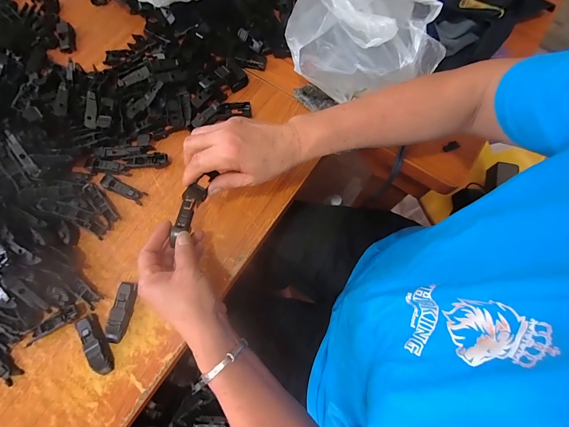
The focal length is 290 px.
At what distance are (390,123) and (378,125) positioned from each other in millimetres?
14

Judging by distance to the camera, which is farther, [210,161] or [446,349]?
[210,161]

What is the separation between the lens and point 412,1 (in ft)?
1.23

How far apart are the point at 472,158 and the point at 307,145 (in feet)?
0.99

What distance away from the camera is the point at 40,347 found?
369 millimetres

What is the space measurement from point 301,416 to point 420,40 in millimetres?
430

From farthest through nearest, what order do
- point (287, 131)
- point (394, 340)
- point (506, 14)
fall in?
point (506, 14), point (287, 131), point (394, 340)

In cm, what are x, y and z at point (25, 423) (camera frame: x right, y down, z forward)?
(-30.7, 24.9, 34.4)

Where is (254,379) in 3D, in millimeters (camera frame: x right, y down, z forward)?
(-30, 166, 290)

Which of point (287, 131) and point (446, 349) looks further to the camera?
point (287, 131)

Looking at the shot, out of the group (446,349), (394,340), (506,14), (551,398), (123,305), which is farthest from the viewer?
(506,14)

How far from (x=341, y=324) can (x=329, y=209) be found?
230 millimetres

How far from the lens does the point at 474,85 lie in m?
0.31

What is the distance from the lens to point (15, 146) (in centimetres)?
40.0

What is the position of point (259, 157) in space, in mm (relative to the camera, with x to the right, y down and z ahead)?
(-28, -61, 316)

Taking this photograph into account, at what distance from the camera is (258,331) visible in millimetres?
493

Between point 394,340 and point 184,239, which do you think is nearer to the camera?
point 394,340

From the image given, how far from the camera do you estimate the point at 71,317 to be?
0.37m

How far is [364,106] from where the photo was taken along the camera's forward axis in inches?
13.09

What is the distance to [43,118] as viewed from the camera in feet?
1.38

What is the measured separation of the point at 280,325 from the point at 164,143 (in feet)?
1.15

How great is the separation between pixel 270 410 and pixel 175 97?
17.48 inches

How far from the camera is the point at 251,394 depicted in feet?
0.91
